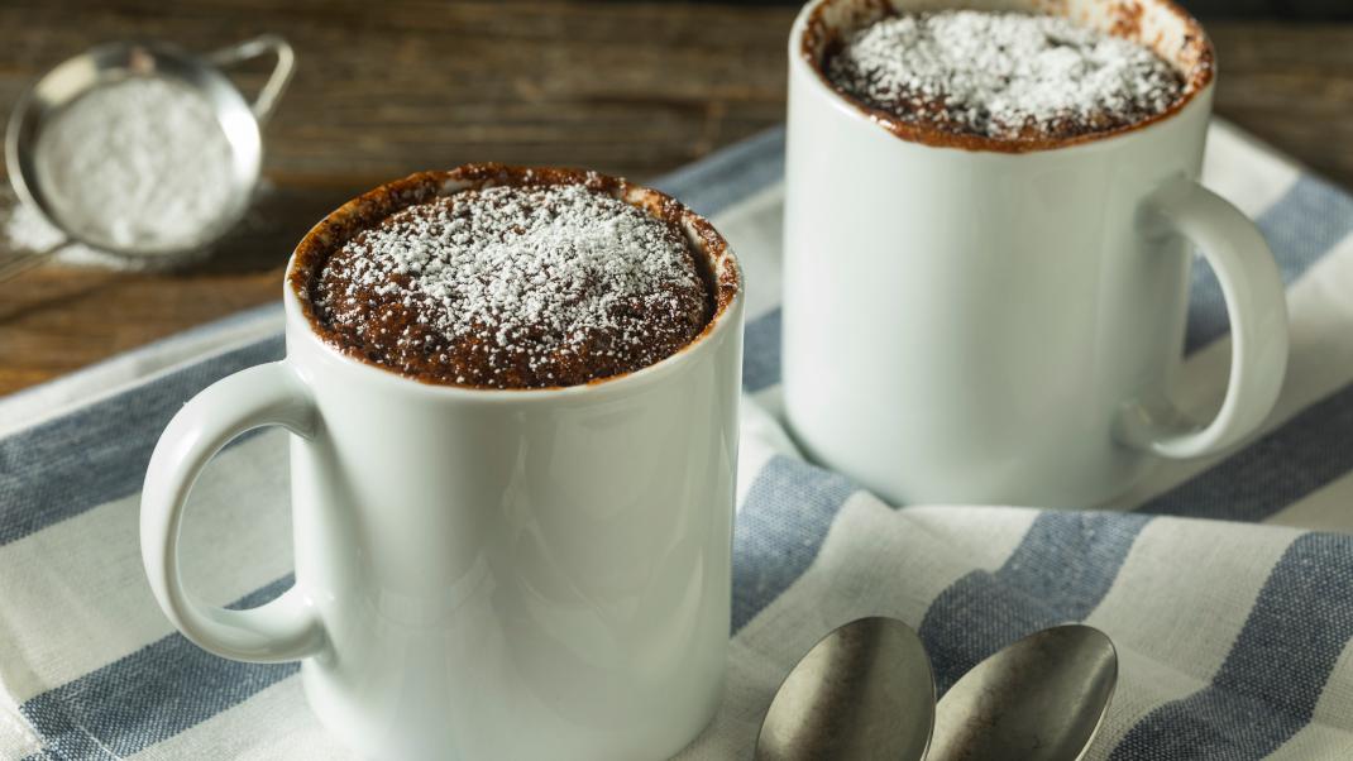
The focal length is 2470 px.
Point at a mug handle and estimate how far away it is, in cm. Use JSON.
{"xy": [173, 488], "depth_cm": 43.5}
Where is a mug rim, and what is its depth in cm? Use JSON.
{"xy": [510, 175], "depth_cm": 48.6}
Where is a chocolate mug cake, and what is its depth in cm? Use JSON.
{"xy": [517, 283], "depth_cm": 44.8}
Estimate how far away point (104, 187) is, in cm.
67.7
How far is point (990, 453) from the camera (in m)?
0.56
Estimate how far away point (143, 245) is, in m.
0.66
